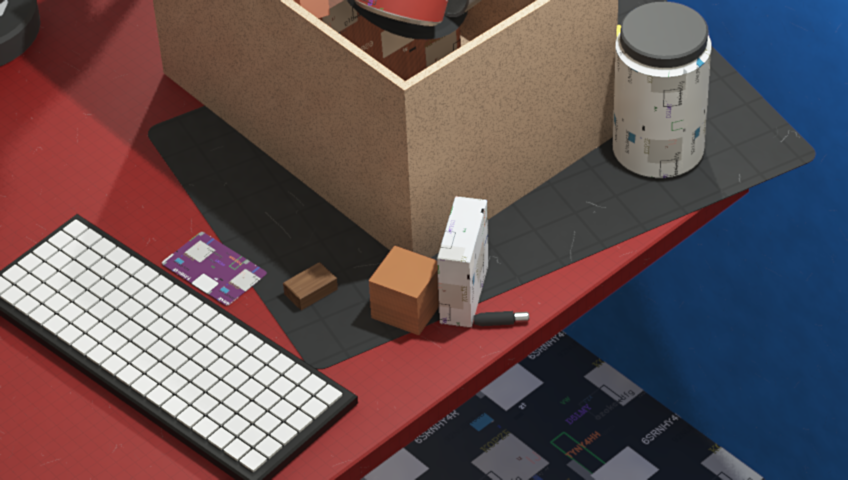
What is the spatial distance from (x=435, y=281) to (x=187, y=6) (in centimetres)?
38.3

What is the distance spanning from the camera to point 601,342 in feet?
10.54

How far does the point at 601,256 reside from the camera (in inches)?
86.48

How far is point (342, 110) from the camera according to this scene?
2142mm

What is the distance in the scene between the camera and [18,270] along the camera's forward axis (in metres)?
2.19

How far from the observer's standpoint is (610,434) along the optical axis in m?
3.14

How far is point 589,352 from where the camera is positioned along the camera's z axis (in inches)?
127.81

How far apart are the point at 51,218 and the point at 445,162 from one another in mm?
395

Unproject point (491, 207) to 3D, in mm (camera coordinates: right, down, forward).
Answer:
(63, -30, 2227)

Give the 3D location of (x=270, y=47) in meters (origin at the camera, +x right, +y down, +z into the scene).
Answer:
(-0.141, -0.177, 2.188)

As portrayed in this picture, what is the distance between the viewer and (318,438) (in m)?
2.05

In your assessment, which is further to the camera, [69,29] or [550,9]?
[69,29]

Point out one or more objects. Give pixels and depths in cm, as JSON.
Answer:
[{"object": "plug", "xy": [500, 318], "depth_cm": 213.1}, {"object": "card", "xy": [214, 268], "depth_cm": 220.0}]

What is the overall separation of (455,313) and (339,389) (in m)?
0.13

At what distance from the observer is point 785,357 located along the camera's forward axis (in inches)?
114.26

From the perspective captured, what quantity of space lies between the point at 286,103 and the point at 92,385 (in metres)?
0.33

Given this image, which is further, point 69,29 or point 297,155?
point 69,29
